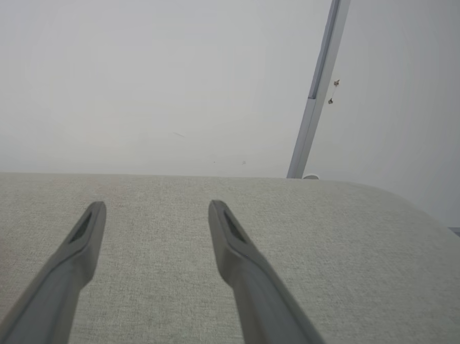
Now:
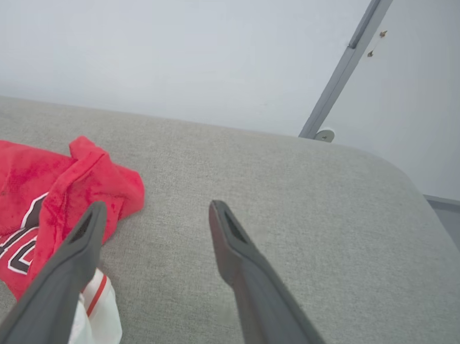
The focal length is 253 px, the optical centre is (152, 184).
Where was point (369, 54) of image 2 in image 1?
[329, 101]
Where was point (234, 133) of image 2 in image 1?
[222, 178]
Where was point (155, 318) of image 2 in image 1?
out of view
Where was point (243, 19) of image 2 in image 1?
[211, 83]
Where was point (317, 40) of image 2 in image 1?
[280, 92]
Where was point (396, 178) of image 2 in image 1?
[397, 201]
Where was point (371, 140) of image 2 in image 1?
[355, 180]
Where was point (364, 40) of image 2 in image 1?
[321, 90]
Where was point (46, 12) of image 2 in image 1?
[32, 94]
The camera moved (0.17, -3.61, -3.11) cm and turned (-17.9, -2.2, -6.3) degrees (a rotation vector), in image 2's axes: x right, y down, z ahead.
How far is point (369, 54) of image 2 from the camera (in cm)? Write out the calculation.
Same point in image 1: (329, 101)
Lens distortion: too large to triangulate
Depth: about 49.7 cm
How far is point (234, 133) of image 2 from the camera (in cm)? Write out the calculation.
Same point in image 1: (222, 178)
Lens distortion: small
With the camera's turn undone = (222, 178) rotated by (17.9, 2.2, 6.3) degrees = (242, 104)
Shift in y = 104 - 133 = -29 px
Pixels from centre = 104 - 184 = -80 px
Depth = (focal length * move down - pixels from centre * move ahead) / shift = (253 * (-3.61) - (-80) * (-3.11)) / (-29) = (-913.33 - 248.8) / (-29) = -1162.13 / (-29) = 40.1 cm
